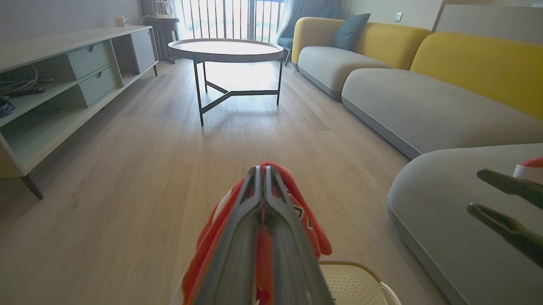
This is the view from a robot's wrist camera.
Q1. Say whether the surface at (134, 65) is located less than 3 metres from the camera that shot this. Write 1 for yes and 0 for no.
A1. 1

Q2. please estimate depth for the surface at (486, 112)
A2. 0.921 metres

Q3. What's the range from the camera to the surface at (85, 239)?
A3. 0.713 metres

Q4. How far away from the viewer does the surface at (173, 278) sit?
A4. 0.623 metres

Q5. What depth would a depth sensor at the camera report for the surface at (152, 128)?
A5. 1.374 metres

